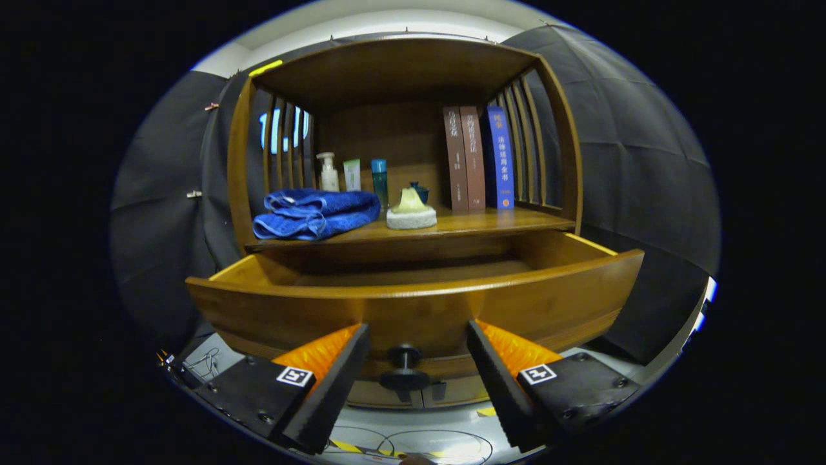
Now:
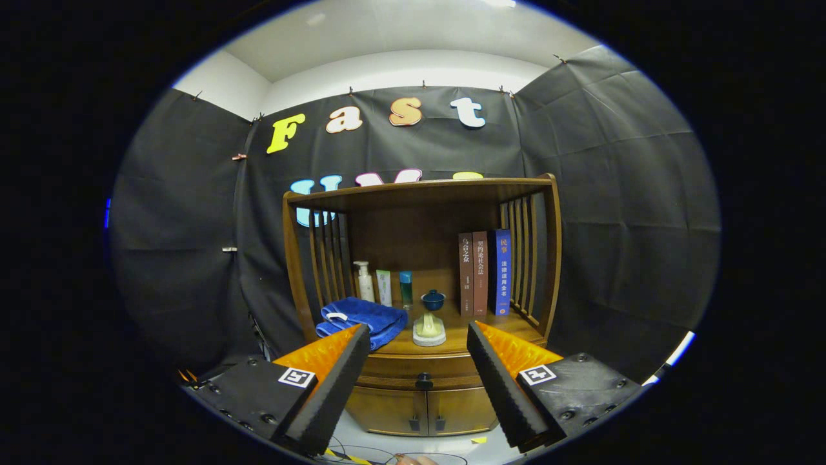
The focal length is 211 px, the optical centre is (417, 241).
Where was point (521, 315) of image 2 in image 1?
[531, 207]
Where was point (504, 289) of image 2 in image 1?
[505, 172]
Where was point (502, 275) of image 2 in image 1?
[500, 153]
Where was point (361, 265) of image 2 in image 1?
[325, 157]
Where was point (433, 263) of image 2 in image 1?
[415, 158]
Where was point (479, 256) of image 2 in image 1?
[470, 130]
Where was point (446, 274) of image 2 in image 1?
[430, 169]
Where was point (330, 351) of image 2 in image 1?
on the gripper
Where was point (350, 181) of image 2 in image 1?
hidden
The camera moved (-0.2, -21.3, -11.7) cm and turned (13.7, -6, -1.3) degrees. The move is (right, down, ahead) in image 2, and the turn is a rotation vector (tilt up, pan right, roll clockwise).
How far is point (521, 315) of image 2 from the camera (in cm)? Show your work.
In image 1: (531, 207)
Lens distortion: too large to triangulate
Estimated depth ≈ 49.0 cm
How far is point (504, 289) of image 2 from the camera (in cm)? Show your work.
In image 1: (505, 172)
Lens distortion: too large to triangulate
Estimated depth ≈ 51.8 cm
